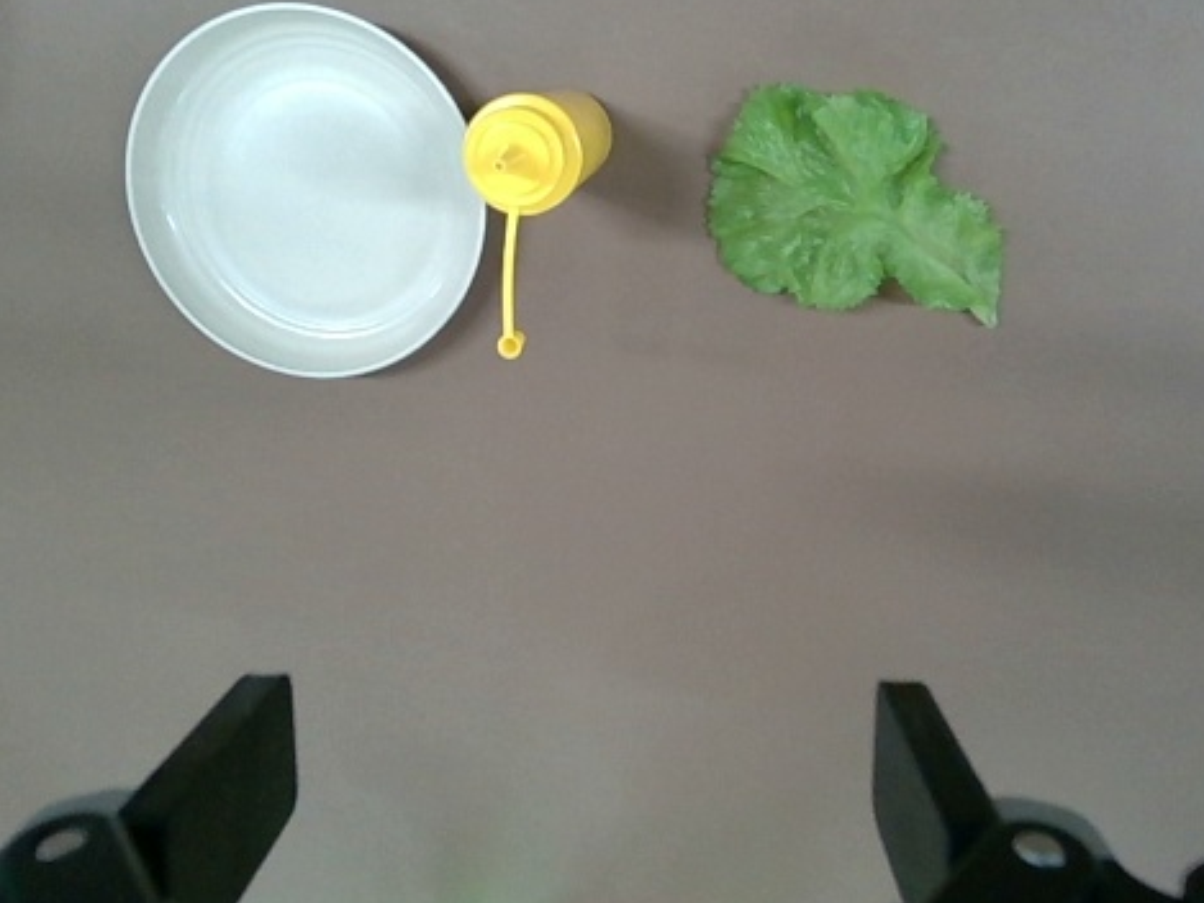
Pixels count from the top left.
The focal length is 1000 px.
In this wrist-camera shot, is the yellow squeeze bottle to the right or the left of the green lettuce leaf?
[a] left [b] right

a

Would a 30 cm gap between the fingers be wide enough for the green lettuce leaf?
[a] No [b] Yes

b

